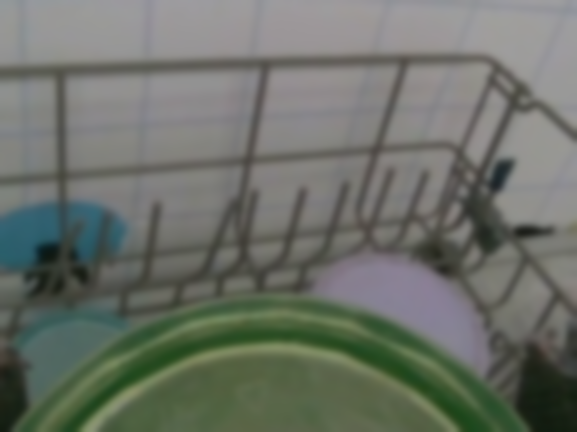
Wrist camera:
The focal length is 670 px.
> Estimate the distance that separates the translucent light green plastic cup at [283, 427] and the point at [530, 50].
16.1 inches
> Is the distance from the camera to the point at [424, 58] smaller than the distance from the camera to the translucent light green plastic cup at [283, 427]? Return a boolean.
false
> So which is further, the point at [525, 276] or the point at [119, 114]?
the point at [525, 276]
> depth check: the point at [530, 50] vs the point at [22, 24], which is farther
the point at [530, 50]
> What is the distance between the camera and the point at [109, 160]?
15.6 inches
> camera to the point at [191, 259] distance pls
17.8 inches
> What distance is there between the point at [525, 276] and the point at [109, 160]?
12.6 inches
